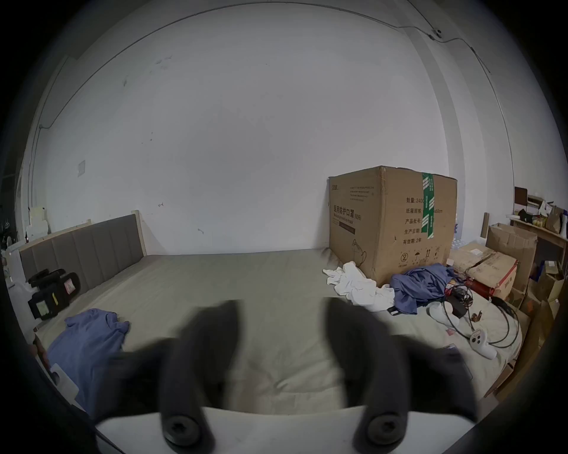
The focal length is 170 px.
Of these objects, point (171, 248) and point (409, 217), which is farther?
point (171, 248)

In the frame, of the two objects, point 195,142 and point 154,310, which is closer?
point 154,310

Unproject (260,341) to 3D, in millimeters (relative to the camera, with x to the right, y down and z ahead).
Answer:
(-67, 324, 404)

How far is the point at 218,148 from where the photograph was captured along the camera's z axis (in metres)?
1.01

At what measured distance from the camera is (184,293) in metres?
0.62

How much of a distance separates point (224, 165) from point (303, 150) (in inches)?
21.30

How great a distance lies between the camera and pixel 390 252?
56.8 centimetres

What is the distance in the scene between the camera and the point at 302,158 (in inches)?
41.85

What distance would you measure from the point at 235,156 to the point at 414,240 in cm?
111.9

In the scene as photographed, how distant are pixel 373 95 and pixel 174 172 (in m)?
1.65

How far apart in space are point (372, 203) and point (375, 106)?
1.02 meters

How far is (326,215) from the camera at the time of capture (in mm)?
1155

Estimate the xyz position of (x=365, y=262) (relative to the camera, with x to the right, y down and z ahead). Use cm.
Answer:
(35.1, 15.1, 66.6)

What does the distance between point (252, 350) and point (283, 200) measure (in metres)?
0.91

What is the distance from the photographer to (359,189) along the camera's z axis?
68.6 centimetres

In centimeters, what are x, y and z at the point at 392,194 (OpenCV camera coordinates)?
(39.2, -11.8, 52.0)

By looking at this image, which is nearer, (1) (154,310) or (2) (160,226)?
(1) (154,310)

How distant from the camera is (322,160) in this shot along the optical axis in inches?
42.17

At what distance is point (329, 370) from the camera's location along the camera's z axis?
29.5 cm

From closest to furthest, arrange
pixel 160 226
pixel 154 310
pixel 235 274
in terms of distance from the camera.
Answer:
pixel 154 310 < pixel 235 274 < pixel 160 226

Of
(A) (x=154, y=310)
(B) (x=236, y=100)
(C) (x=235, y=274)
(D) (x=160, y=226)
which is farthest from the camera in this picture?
(D) (x=160, y=226)

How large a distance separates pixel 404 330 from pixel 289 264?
2.209ft

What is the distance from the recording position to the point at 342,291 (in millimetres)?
612
